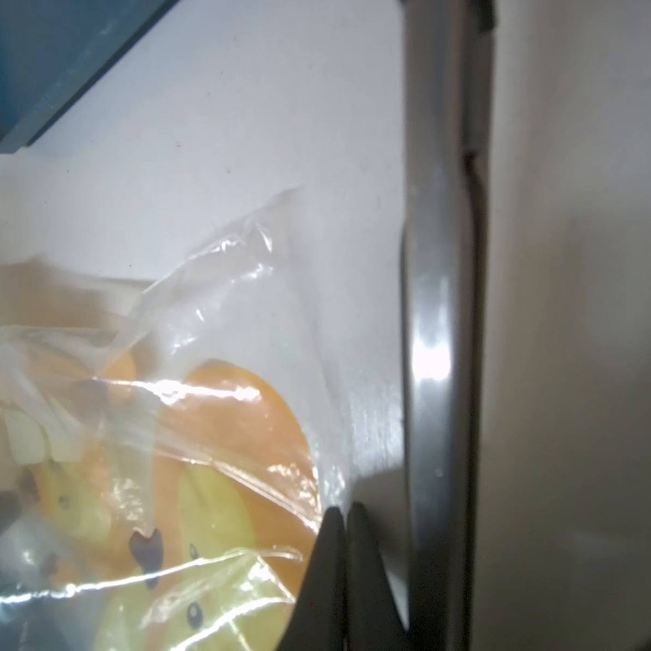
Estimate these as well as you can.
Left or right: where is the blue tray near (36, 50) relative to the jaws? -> left
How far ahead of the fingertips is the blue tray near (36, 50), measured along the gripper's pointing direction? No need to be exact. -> around 5 in
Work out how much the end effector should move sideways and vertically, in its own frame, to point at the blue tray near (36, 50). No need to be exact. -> left 5 in; up 4 in
